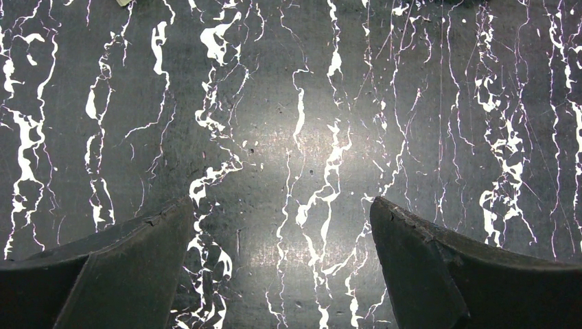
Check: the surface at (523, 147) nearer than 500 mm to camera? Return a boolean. True
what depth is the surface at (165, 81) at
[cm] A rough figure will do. 29 cm
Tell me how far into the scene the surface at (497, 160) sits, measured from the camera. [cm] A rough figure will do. 34 cm
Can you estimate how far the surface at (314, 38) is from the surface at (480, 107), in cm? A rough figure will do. 21 cm
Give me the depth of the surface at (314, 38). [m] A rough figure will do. 0.31 m
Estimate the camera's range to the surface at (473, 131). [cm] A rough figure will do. 34 cm
